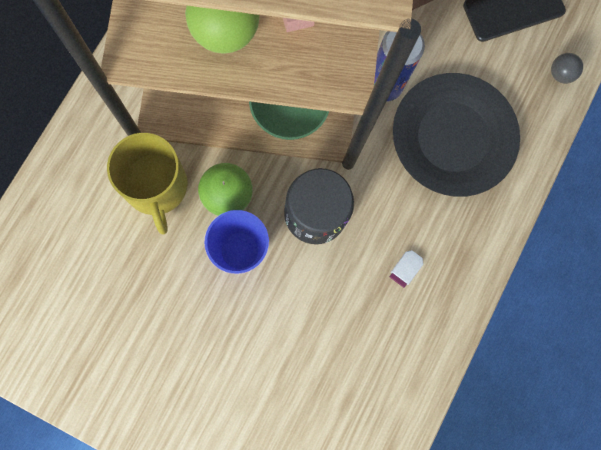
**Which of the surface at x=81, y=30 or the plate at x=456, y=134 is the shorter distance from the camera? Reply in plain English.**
In the depth comparison of the surface at x=81, y=30 and the plate at x=456, y=134, the closer one is the plate at x=456, y=134.

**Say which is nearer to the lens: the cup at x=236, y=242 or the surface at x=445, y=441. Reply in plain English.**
For the cup at x=236, y=242 versus the surface at x=445, y=441, closer to the camera is the cup at x=236, y=242.

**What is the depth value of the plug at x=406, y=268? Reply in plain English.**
Relative to the camera, the plug at x=406, y=268 sits at a depth of 87.6cm.

